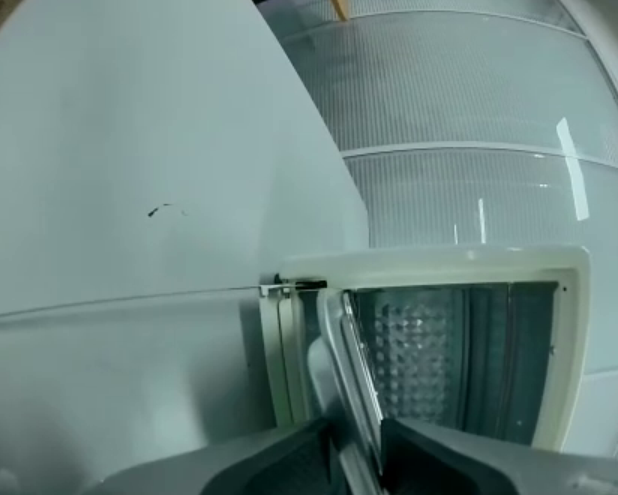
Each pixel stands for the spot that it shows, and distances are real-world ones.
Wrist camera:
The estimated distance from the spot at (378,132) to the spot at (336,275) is 1055 millimetres.
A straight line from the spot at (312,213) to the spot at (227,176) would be 175 millimetres long.
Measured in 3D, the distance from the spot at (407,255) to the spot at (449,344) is 279 millimetres.
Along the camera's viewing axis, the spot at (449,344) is 308 millimetres out.
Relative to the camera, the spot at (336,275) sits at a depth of 164 millimetres.
